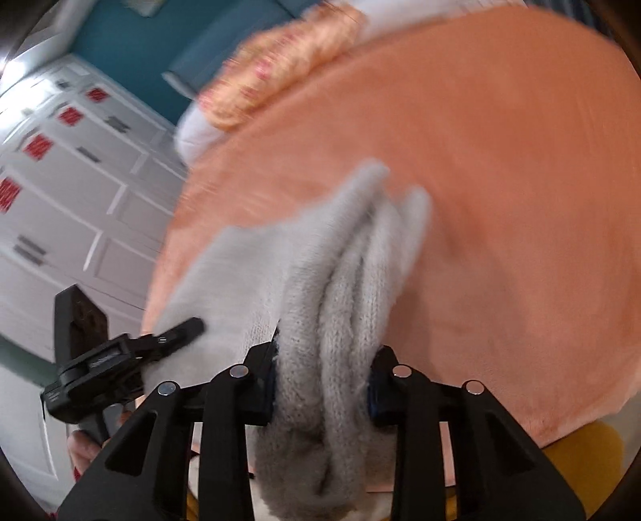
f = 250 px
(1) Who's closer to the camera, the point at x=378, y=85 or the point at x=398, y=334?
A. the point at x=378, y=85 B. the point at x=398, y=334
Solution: B
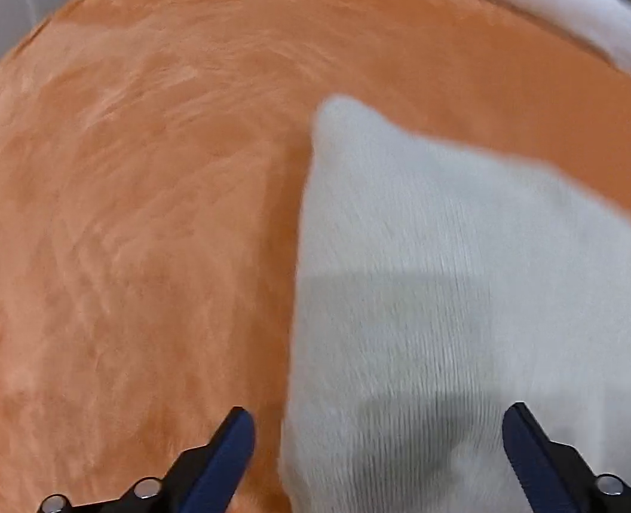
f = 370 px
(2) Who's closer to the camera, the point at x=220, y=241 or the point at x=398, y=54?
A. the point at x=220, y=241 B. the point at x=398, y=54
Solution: A
